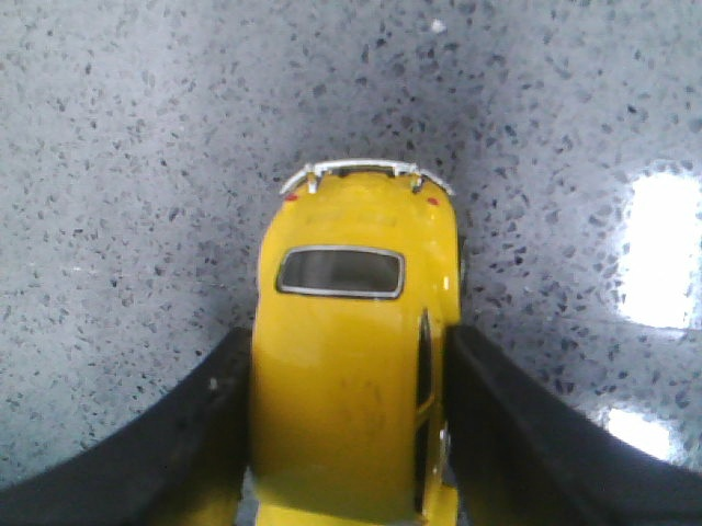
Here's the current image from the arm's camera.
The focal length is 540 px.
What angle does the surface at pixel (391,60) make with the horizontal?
around 0°
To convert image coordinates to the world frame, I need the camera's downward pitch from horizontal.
around 71°
